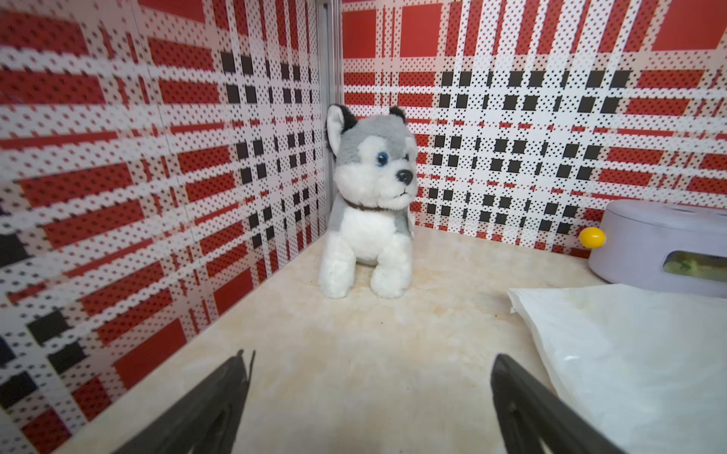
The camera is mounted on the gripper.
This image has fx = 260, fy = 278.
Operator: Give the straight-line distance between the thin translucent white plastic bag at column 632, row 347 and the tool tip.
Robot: 11.7 inches
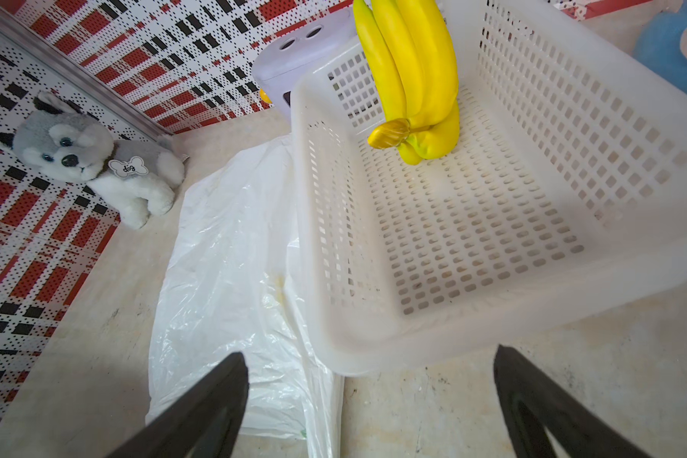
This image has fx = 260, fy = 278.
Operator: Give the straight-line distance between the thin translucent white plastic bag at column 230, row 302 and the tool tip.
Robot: 12.5 inches
